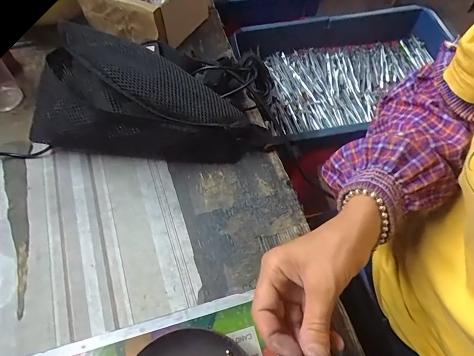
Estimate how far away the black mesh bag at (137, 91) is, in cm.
38.9
